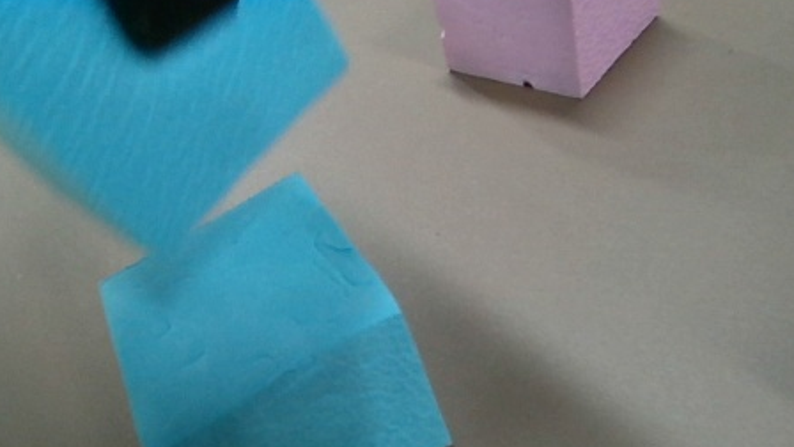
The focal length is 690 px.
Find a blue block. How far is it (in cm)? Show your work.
Position in the image: (282, 398)
Edges: (141, 442), (393, 301)
Apparent size = √((393 - 141)² + (442 - 301)²) = 289 px
Real size ≈ 6.1 cm
Depth = focal length × real size / apparent size = 690 × 6.1 / 289 = 14.6 cm
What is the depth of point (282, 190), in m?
0.182
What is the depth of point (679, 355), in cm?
18.5
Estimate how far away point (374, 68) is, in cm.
32.6
